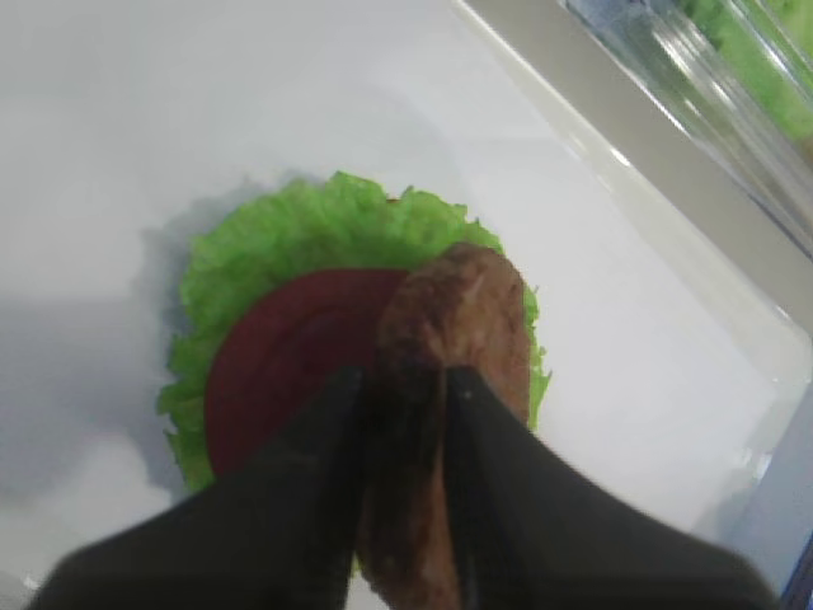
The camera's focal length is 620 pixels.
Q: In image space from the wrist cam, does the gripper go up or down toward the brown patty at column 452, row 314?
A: Up, toward the brown patty at column 452, row 314.
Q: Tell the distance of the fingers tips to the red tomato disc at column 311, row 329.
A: Looks like 5.7 cm.
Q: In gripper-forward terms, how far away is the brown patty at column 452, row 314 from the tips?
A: Approx. 1.1 cm.
